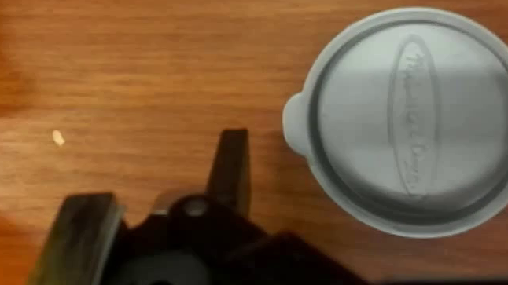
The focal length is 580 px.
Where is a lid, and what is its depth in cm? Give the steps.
Location: (411, 118)
Edges: (356, 215), (483, 28)
Size in pixels = √((483 - 356)² + (215 - 28)²) = 226 px
Real size ≈ 6.4 cm
Distance from the camera = focal length · real size / size in pixels = 580 · 6.4 / 226 = 16.4 cm
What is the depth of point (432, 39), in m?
0.16
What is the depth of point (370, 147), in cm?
16.8
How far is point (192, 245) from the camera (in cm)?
10.5
